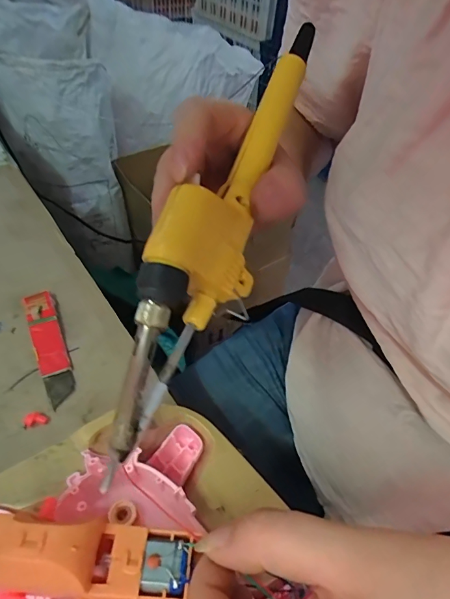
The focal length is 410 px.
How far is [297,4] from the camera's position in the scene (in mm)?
258

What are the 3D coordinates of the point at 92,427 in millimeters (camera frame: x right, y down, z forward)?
(-69, 67, 212)

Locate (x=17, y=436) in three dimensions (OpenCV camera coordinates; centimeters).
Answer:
(-13.3, 8.8, 26.0)

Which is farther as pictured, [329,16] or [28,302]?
[28,302]

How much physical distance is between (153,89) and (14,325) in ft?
2.607

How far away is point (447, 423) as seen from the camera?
0.724 feet

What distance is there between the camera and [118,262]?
0.879 m

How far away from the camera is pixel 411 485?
0.815 feet

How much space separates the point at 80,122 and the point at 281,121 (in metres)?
0.649

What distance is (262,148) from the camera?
0.192 metres

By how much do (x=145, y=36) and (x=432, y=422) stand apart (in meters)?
0.948

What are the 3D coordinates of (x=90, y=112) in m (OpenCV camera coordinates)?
(-0.247, -0.345, 0.747)

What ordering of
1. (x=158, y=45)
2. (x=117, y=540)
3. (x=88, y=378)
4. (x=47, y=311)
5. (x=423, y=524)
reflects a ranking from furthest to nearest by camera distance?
(x=158, y=45), (x=47, y=311), (x=88, y=378), (x=423, y=524), (x=117, y=540)

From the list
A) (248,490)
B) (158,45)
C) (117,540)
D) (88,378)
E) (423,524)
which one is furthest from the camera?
(158,45)

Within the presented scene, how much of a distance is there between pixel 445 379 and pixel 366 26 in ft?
0.682

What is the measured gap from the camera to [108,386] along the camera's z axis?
290mm

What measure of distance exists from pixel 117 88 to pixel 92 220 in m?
0.279

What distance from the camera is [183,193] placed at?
157mm

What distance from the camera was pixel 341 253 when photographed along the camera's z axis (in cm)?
24.7

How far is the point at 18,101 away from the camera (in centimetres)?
67.3

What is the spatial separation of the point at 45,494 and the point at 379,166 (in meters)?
0.230

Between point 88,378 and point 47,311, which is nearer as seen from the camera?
point 88,378

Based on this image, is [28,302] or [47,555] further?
[28,302]
